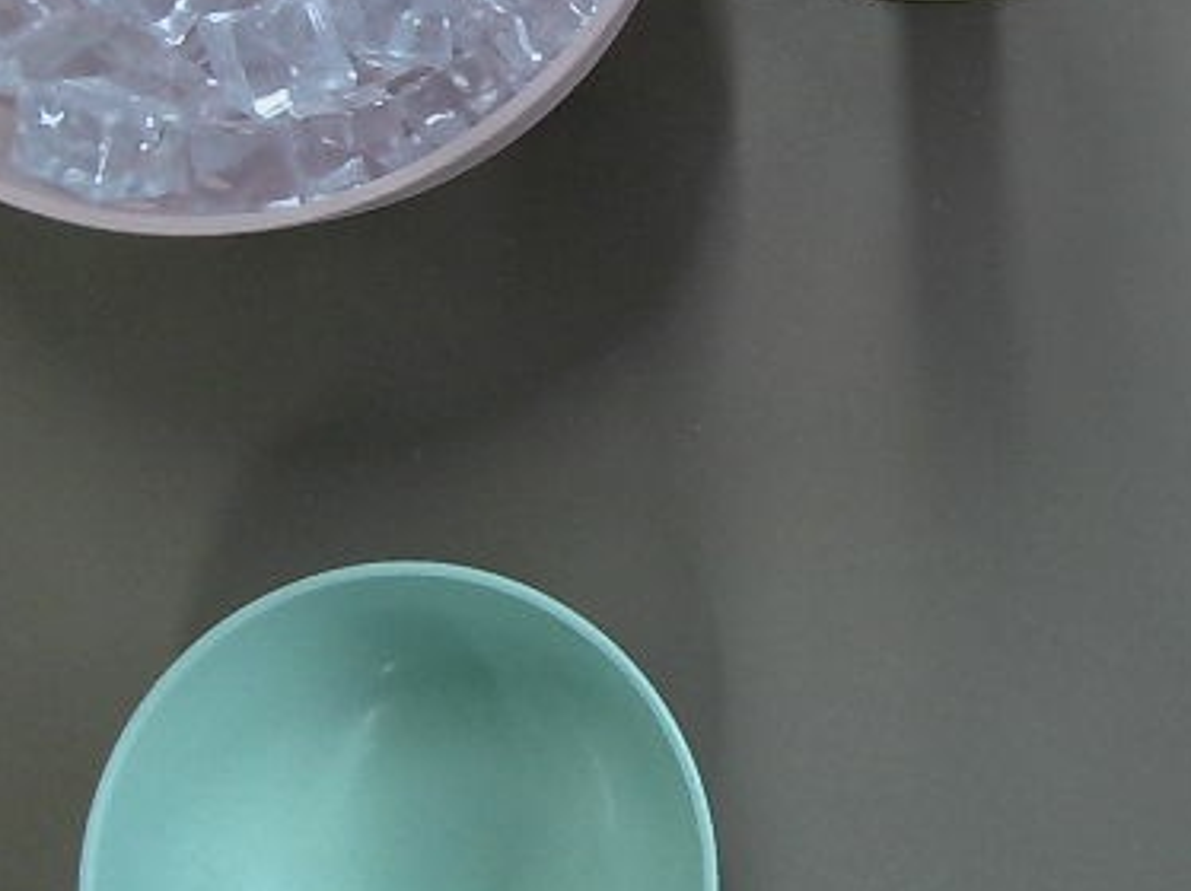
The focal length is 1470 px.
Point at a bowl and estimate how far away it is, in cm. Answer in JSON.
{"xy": [402, 816], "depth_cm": 36.9}
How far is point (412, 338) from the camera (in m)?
0.381
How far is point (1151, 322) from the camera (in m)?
0.380
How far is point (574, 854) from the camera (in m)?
0.367
